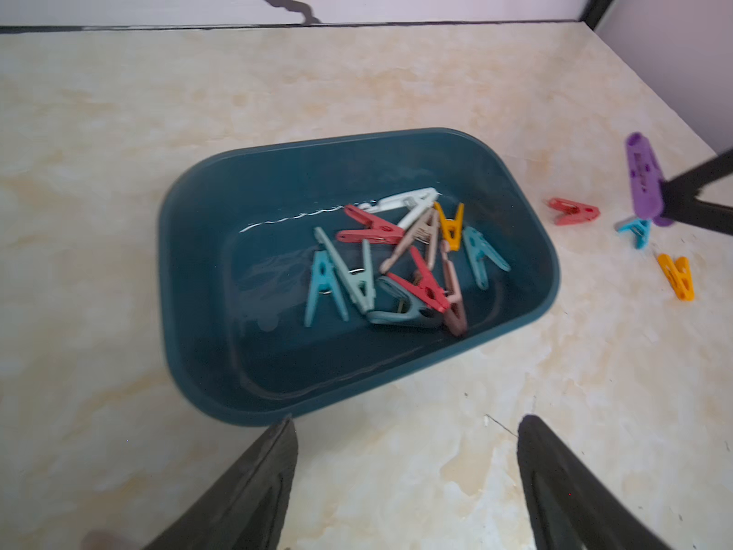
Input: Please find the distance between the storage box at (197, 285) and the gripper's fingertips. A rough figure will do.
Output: That's about 17cm.
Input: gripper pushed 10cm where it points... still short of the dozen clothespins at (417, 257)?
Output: Yep
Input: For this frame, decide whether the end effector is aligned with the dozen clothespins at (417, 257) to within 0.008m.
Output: Nope
